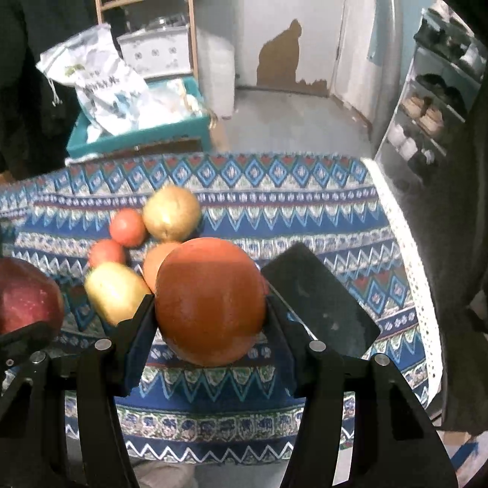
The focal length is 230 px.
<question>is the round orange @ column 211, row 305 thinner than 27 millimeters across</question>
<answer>No</answer>
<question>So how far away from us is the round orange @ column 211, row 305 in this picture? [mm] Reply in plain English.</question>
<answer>Roughly 91 millimeters.</answer>
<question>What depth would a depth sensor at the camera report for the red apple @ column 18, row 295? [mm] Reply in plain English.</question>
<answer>Somewhere near 105 millimeters.</answer>
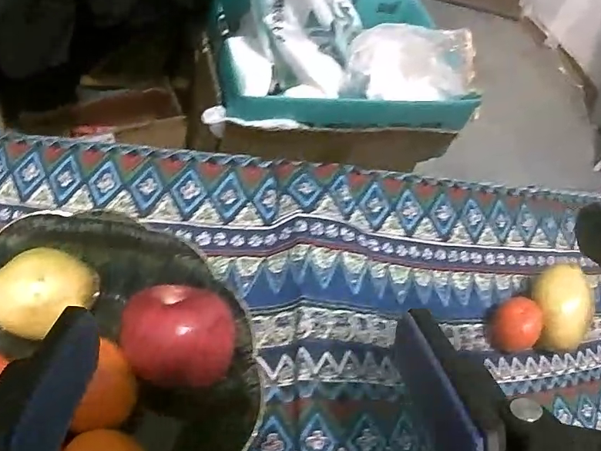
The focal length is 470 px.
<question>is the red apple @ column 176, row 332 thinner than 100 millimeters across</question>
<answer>Yes</answer>
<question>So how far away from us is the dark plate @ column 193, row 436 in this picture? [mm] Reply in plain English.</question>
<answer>Roughly 286 millimeters.</answer>
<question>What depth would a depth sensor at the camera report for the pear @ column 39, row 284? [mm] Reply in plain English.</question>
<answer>Somewhere near 284 millimeters.</answer>
